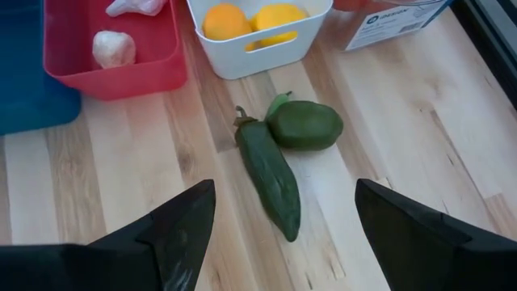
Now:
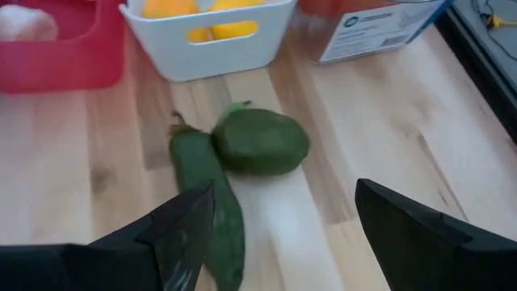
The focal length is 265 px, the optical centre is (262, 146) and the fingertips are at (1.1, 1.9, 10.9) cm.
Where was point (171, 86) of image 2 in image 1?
[226, 83]
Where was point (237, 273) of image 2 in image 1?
[296, 221]
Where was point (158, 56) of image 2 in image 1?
[220, 63]
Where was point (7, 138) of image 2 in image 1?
[112, 133]
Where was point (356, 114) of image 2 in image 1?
[377, 94]
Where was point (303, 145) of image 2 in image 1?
[337, 128]
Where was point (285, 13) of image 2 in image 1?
[319, 21]
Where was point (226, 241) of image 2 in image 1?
[286, 202]
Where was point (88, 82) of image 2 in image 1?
[166, 86]
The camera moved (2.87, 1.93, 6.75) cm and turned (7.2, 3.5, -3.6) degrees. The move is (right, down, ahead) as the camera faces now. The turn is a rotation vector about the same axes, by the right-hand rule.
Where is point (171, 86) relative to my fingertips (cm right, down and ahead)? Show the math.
In image 1: (226, 83)
Lens distortion: small
Without the rotation = (226, 83) rotated by (-7.2, -3.5, 3.6) degrees = (213, 114)
Shift in x = 213 - 171 = 42 px
Pixels from centre = 213 - 262 = -49 px
Depth = (focal length * move right - pixels from centre * move ahead) / shift = (265 * 2.87 - (-49) * 6.75) / 42 = (760.55 - (-330.75)) / 42 = 1091.3 / 42 = 26.0 cm
Right of the camera = (x - centre x) * depth / focal length = (171 - 262) * 26.0 / 265 = -8.9 cm
Down from the camera = (y - centre y) * depth / focal length = (86 - 146) * 26.0 / 265 = -5.9 cm
Offset = (right, down, depth) - fingertips = (-8.9, -5.9, 26.0) - (1.1, 1.9, 10.9) = (-10.0, -7.8, 15.1) cm
Between the fingers? no
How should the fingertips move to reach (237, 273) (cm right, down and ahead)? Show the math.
In image 1: (296, 221)
Lens distortion: small
Without the rotation = (296, 221) rotated by (-7.2, -3.5, 3.6) degrees = (275, 260)
Shift in x = 275 - 237 = 38 px
Pixels from centre = 275 - 262 = 13 px
Depth = (focal length * move right - pixels from centre * move ahead) / shift = (265 * 2.87 - 13 * 6.75) / 38 = (760.55 - 87.75) / 38 = 672.8 / 38 = 17.7 cm
Right of the camera = (x - centre x) * depth / focal length = (237 - 262) * 17.7 / 265 = -1.7 cm
Down from the camera = (y - centre y) * depth / focal length = (273 - 146) * 17.7 / 265 = 8.5 cm
Offset = (right, down, depth) - fingertips = (-1.7, 8.5, 17.7) - (1.1, 1.9, 10.9) = (-2.8, 6.6, 6.8) cm
Between the fingers? no
